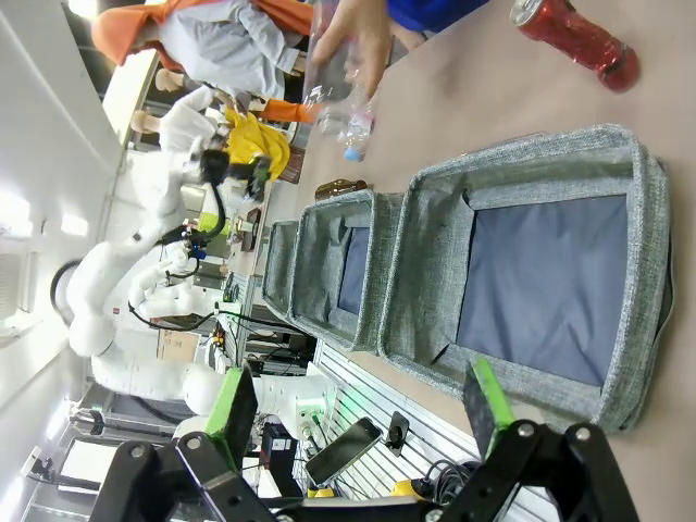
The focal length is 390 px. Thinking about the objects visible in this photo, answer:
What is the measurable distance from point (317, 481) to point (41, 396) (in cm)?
390.8

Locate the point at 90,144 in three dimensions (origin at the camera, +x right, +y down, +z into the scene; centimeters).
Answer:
(-289.9, -139.8, 361.9)

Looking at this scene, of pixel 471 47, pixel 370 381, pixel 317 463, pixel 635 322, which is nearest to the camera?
pixel 635 322

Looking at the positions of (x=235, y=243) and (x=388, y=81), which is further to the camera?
(x=235, y=243)

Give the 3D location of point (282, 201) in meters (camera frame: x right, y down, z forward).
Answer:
(-0.426, -0.427, 2.478)

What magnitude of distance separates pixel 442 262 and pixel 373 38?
0.283 meters

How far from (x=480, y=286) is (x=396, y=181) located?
29.2 centimetres

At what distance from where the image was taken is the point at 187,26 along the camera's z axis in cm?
106.6

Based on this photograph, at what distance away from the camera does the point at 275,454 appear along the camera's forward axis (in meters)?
2.108

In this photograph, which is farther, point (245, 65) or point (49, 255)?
point (49, 255)

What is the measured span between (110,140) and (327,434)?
5116 millimetres

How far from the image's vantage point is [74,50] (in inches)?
93.79

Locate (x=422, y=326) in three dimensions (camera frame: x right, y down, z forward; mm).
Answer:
(88, 69, 460)

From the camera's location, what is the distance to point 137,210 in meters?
5.142

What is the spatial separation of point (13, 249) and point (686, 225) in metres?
3.495

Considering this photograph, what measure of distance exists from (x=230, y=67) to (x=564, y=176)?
4.076ft

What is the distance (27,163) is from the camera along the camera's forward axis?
7.321 feet

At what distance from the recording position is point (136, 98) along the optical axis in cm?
484.1

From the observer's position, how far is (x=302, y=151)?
8.990 ft

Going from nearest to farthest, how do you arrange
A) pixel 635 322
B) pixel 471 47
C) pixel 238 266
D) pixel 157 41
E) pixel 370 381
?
pixel 635 322
pixel 471 47
pixel 370 381
pixel 157 41
pixel 238 266

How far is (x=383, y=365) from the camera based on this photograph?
579 mm

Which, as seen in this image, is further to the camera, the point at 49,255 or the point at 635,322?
the point at 49,255

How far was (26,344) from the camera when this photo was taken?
261.8 centimetres
